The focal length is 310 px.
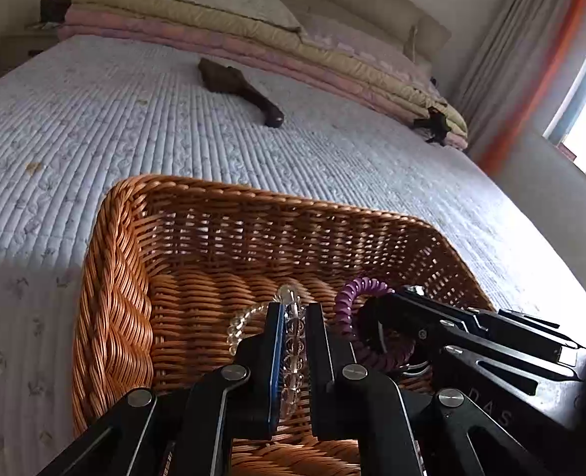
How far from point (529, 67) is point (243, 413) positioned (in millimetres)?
2316

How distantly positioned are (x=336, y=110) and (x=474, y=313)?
2.437 feet

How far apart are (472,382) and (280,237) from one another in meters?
0.165

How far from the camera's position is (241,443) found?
127mm

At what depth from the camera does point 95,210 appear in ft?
0.699

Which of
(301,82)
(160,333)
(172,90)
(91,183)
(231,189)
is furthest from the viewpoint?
(301,82)

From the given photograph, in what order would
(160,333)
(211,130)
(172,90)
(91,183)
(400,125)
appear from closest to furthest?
(160,333), (91,183), (211,130), (172,90), (400,125)

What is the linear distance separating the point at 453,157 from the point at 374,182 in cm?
85.1

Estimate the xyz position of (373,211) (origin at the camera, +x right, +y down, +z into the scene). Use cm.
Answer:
(6.8, -2.3, 25.4)

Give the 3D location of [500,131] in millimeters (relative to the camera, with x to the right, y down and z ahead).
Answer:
(1369, -700, 1615)

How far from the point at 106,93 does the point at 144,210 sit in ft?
1.092

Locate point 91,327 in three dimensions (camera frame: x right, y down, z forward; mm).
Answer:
(-76, 34, 95)

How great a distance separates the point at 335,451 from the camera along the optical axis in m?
0.131

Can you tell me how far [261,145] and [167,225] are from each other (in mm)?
262

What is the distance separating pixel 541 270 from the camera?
1.989 ft

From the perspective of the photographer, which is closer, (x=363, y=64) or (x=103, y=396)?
(x=103, y=396)

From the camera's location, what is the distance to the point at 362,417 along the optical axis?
2.47 inches

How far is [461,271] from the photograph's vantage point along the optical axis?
0.823 ft

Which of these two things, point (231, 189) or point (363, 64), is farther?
point (363, 64)

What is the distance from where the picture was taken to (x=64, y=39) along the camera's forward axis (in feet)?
1.825

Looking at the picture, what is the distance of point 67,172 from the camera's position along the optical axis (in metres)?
0.226

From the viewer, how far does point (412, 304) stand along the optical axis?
154 mm

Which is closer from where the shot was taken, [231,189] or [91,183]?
[231,189]
